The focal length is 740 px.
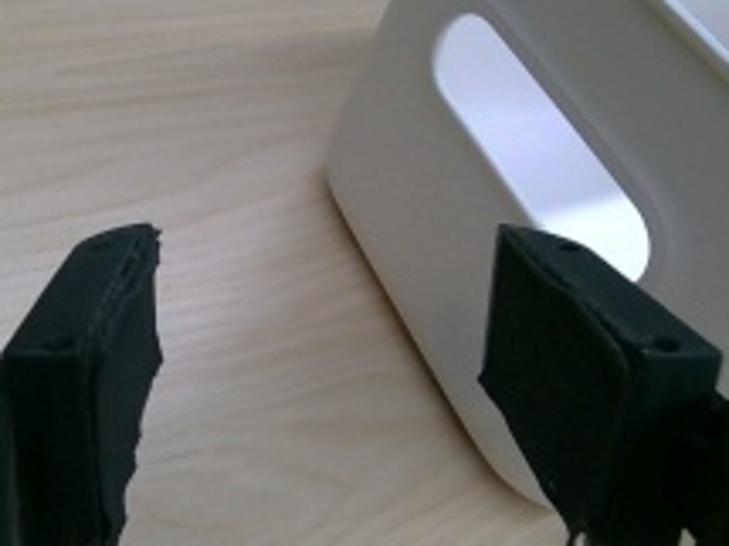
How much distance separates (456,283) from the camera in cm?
23.0

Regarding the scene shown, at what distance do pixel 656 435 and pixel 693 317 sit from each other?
0.323ft

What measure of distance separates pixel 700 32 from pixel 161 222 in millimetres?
176

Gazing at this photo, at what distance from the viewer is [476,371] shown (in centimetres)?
23.4

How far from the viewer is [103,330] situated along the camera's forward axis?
75mm

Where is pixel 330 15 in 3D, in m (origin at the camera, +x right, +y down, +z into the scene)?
(-0.017, -0.129, 0.365)

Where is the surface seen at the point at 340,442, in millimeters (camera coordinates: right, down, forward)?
(-8, 54, 238)

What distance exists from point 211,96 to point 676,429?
0.26 metres

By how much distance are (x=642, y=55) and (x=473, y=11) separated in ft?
0.17

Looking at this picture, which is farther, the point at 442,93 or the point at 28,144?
the point at 28,144

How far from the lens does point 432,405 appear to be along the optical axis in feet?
0.85

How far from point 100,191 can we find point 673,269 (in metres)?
0.18

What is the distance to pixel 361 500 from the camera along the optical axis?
230mm

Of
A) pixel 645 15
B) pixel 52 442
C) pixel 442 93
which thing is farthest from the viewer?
pixel 442 93

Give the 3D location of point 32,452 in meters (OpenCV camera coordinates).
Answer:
(-0.034, 0.018, 0.071)

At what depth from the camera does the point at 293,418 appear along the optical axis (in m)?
0.24

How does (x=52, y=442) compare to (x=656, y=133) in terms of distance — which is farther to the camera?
(x=656, y=133)

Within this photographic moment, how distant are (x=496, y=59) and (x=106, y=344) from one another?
10.77 inches

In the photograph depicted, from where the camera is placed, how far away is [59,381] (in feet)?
0.23

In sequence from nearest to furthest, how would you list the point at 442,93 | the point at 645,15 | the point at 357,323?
the point at 645,15
the point at 442,93
the point at 357,323

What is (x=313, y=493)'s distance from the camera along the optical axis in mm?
225

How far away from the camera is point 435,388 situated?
0.865 ft

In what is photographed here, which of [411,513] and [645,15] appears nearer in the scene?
[645,15]
